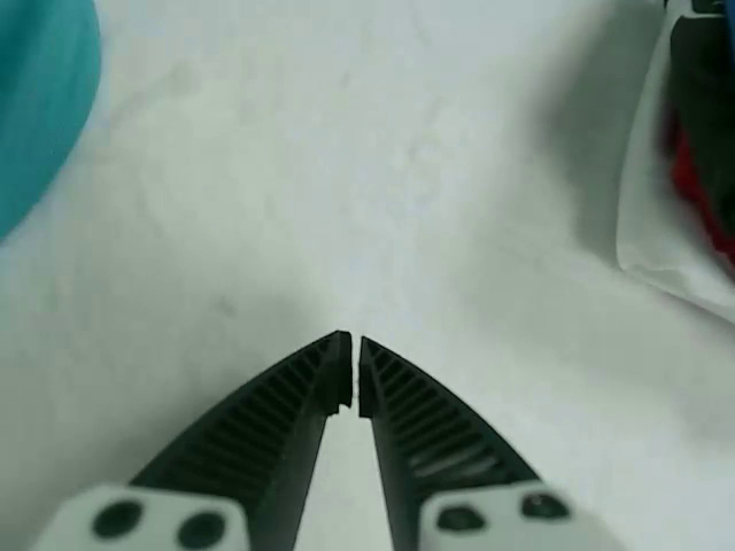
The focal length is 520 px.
Give me the range from the camera to the spot at pixel x=62, y=308.
about 13.9 cm
Estimate the distance between the camera and the spot at pixel x=124, y=142.
about 15.5 cm
Check whether the spot at pixel x=404, y=454 lies at a greater depth than the spot at pixel x=427, y=315.
no
